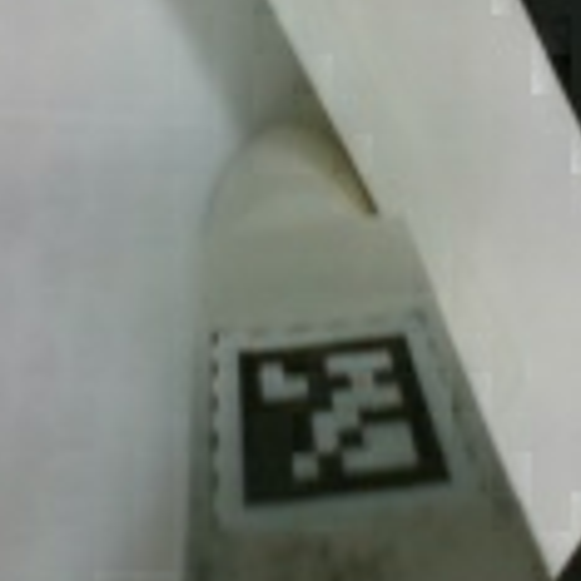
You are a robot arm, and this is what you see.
Judging by eye, the spot at pixel (444, 235) is twelve centimetres from the camera.
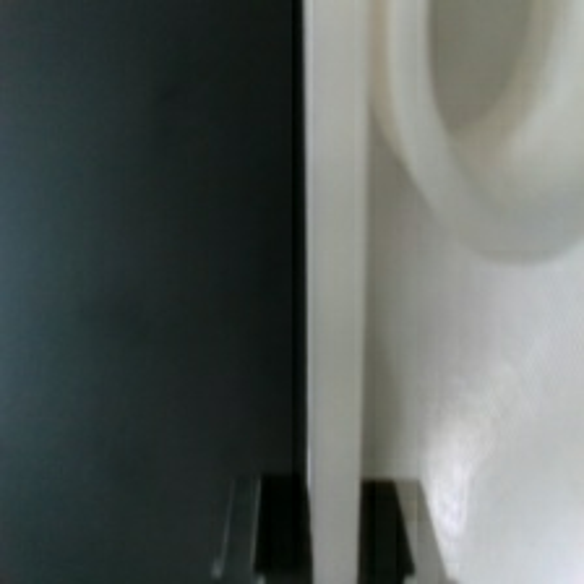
Judging by eye, the spot at pixel (79, 217) is nine centimetres from the camera.
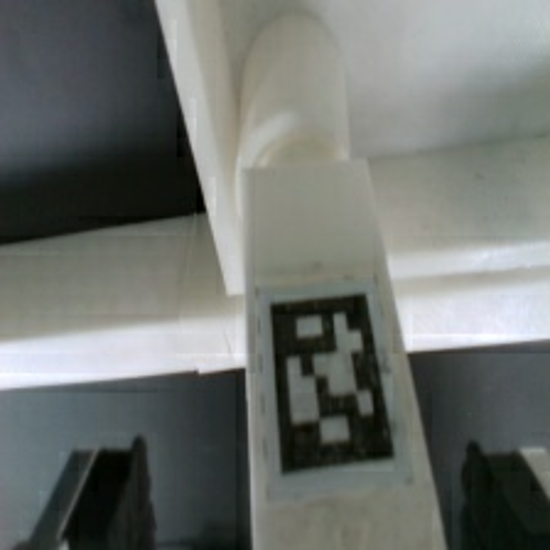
Judging by eye, the spot at pixel (133, 62) is thirteen centimetres from the camera.
